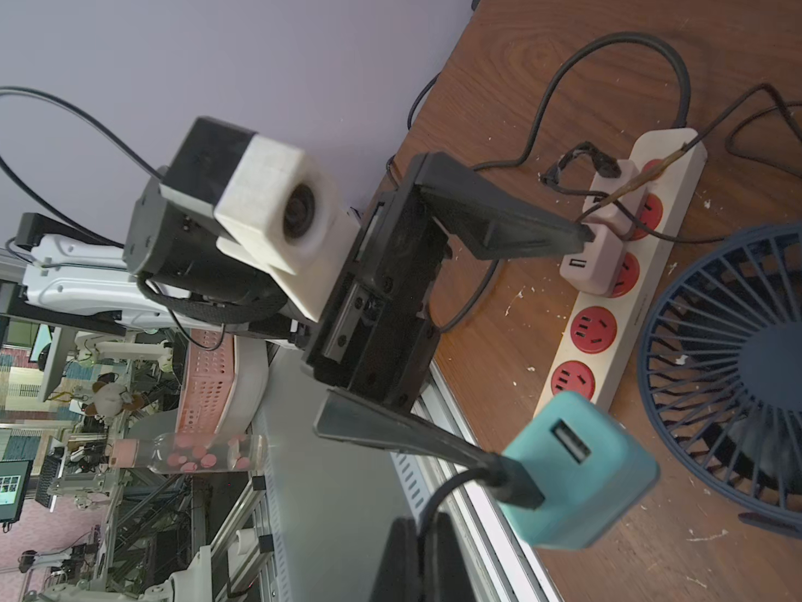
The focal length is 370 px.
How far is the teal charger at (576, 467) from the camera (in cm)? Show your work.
Real size ≈ 4.1 cm
Endpoints: (514, 530), (620, 424)
Size in the image = √((620 - 514)² + (530 - 424)²) = 150 px
Distance from the camera = focal length × real size / size in the image = 370 × 4.1 / 150 = 10.1 cm
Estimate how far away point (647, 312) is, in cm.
28.9
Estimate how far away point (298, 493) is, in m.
0.670
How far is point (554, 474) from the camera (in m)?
0.100
